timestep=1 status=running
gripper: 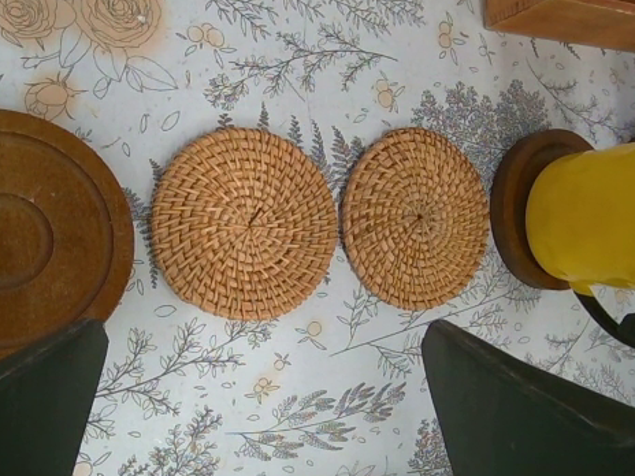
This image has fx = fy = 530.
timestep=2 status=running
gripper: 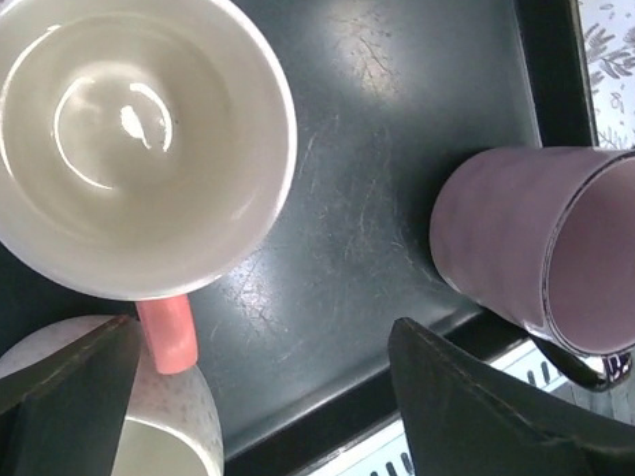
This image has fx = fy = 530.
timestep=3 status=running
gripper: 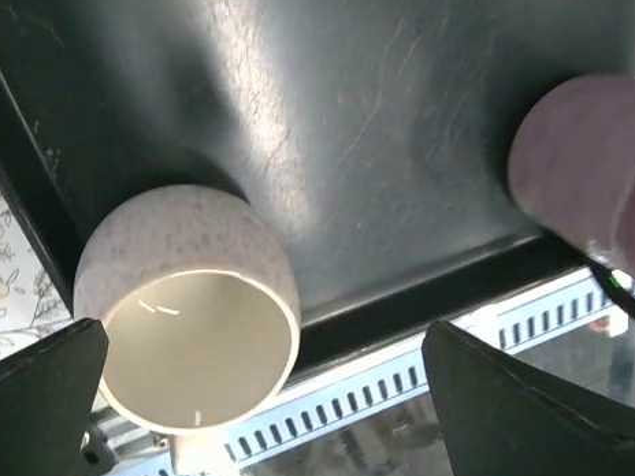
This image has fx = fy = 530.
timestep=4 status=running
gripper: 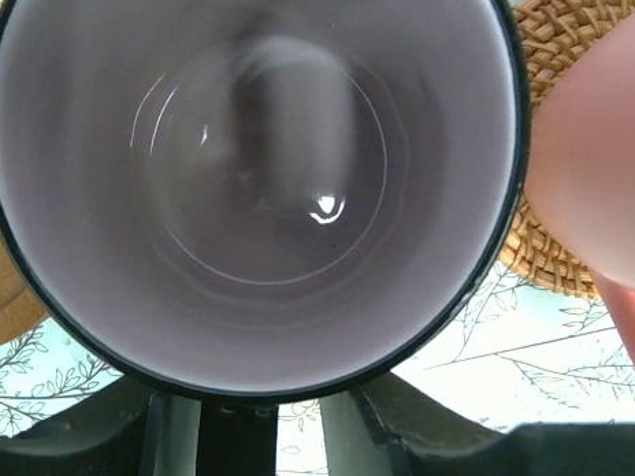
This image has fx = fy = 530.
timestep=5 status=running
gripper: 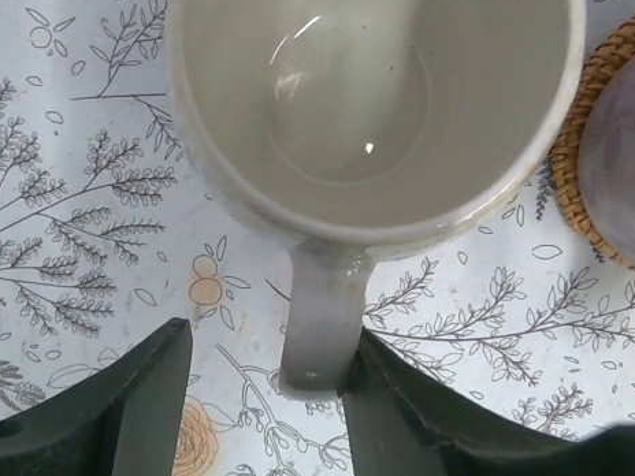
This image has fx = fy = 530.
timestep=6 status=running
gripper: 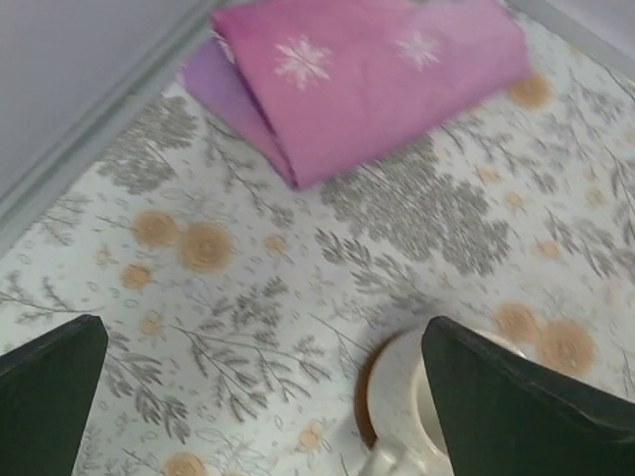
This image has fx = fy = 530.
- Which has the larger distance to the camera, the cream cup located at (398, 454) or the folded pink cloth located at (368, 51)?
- The farther one is the folded pink cloth.
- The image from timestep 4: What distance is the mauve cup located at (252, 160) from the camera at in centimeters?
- That's 14.1 cm.
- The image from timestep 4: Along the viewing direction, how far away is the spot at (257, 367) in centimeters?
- That's 9.3 cm.
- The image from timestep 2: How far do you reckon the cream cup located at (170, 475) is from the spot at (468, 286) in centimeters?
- About 16.6 cm apart.
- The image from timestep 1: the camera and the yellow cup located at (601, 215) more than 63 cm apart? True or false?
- False.
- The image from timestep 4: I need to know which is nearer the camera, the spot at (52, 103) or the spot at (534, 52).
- The spot at (52, 103) sits closer.
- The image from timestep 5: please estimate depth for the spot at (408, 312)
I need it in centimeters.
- About 20.3 cm.
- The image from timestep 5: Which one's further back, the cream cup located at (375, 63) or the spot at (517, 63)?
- The cream cup located at (375, 63), it's more distant.
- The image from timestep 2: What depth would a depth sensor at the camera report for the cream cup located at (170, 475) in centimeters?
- Maybe 18.7 cm.
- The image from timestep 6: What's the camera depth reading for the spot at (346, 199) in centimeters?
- It's roughly 41.7 cm from the lens.
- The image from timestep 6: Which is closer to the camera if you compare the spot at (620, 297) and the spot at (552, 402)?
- The spot at (552, 402), by the look of it.
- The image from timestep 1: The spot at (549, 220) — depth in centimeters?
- About 33.4 cm.
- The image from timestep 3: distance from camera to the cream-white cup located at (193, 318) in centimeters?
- The cream-white cup located at (193, 318) sits about 26.1 cm away.
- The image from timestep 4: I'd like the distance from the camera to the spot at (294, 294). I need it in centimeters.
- It's about 12.8 cm away.
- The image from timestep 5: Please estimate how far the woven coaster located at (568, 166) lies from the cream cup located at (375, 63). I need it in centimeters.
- Roughly 8.1 cm.
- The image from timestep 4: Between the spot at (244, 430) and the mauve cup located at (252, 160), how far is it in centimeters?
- Best guess: 6.8 cm.
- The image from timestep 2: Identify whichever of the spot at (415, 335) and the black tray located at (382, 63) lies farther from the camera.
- That would be the black tray located at (382, 63).
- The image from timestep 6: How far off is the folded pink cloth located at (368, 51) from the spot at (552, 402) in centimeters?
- Estimated: 35.8 cm.
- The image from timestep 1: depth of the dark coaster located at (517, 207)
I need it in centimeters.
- It's about 35.1 cm away.
